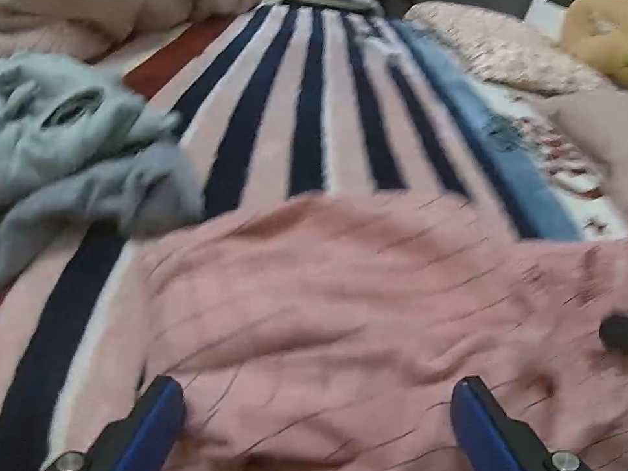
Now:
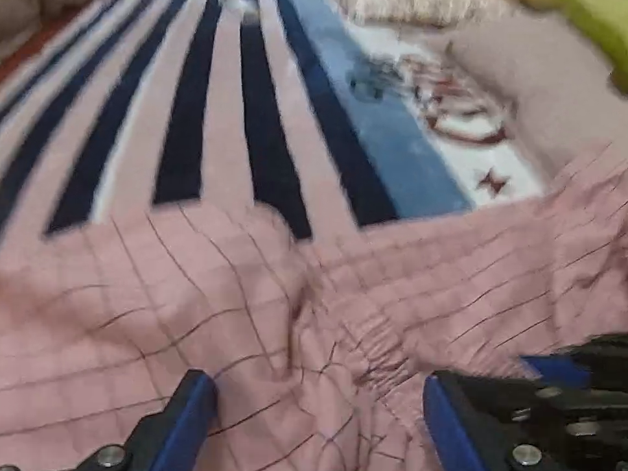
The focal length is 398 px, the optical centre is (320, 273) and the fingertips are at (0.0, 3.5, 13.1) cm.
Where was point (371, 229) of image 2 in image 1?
[528, 242]
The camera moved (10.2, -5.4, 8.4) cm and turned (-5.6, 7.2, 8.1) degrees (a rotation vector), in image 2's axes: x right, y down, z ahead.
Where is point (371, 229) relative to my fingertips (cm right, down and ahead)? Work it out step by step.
Same point in image 1: (528, 242)
Lens distortion: too large to triangulate
Depth ≈ 24.2 cm
Right of the camera = (x - centre x) * depth / focal length = (371 - 320) * 24.2 / 398 = 3.1 cm
Down from the camera = (y - centre y) * depth / focal length = (229 - 273) * 24.2 / 398 = -2.7 cm
From the fingertips = (right, down, depth) - fingertips = (3.1, -2.7, 24.2) - (0.0, 3.5, 13.1) = (3.1, -6.2, 11.1) cm
Would the fingertips close on that exact spot? no
